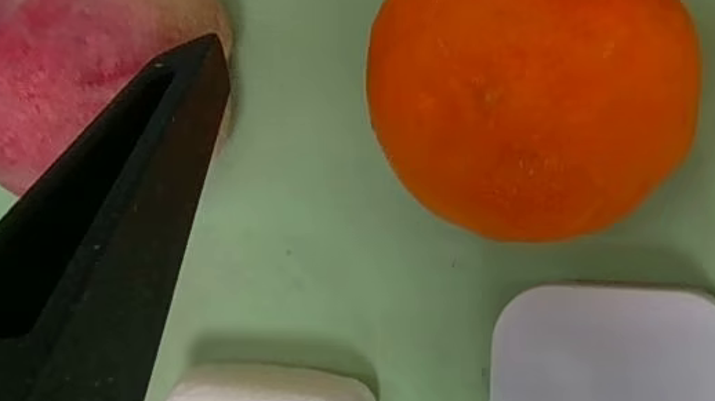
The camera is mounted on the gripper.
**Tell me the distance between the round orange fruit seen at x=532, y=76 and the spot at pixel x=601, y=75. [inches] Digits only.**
0.5

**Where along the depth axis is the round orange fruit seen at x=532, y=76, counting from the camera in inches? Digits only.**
6.6

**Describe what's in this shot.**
A dark pointed gripper finger is over a pale green surface with a round orange fruit-like item, a pinkish-red rounded item and two white objects partly in view.

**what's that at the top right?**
It's a round orange object that looks like a fruit, maybe a persimmon or a mandarin.

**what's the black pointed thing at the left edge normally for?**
gripping and picking things up

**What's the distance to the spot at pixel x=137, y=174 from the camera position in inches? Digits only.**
4.0

